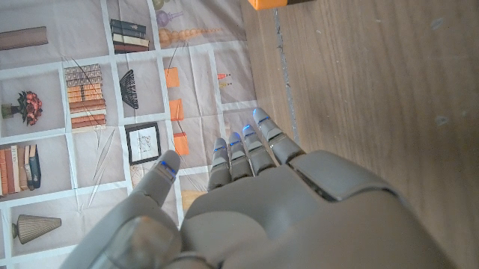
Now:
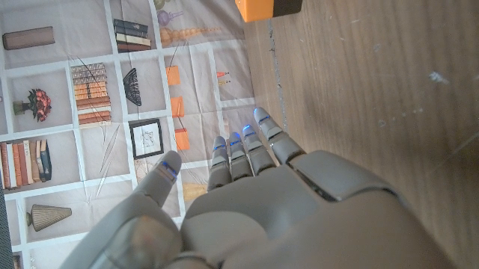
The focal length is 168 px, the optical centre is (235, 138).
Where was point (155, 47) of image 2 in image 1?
[153, 48]
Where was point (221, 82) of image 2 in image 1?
[222, 84]
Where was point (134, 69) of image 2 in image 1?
[131, 71]
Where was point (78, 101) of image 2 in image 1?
[71, 104]
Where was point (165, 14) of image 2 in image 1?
[164, 15]
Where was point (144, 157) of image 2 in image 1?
[140, 163]
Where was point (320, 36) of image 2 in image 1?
[345, 23]
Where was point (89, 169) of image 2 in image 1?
[81, 176]
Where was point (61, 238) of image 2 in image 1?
[49, 251]
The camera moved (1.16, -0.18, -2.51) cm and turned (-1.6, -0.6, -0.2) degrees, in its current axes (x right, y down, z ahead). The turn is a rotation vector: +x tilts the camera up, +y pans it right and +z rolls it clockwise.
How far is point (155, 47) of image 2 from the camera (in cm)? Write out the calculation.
In image 1: (153, 48)
Lens distortion: small, but non-square pixels can throw off triangulation
Depth ~ 53.8 cm
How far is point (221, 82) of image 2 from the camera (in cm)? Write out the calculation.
In image 1: (222, 84)
Lens distortion: small
Corrected for the turn = (222, 84) rotated by (1.6, 0.6, 0.2) degrees = (224, 79)
Parallax in x = 224 - 221 = 3 px, too small to triangulate
Depth ~ 54.7 cm
